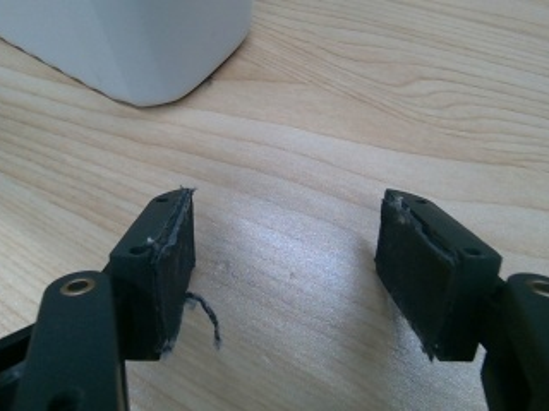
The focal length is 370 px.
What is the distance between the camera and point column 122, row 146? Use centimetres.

12.7 centimetres

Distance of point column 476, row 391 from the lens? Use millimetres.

95 millimetres

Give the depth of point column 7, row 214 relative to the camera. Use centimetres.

11.2 centimetres

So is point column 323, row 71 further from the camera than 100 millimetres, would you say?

Yes

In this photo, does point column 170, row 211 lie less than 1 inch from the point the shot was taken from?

No

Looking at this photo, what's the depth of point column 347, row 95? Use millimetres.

144 millimetres

